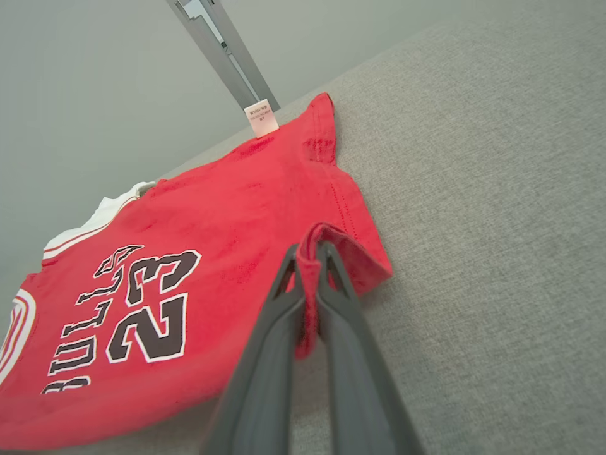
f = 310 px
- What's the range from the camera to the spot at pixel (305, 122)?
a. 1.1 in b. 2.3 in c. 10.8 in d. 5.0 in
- c
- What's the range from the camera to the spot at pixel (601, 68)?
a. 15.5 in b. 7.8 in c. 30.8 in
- b
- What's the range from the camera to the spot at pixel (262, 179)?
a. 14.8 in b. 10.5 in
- b
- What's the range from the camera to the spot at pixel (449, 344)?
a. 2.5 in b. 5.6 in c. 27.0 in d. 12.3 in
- b
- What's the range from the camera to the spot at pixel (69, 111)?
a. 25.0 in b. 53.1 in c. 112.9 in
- a
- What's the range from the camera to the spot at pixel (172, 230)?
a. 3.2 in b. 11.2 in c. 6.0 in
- b
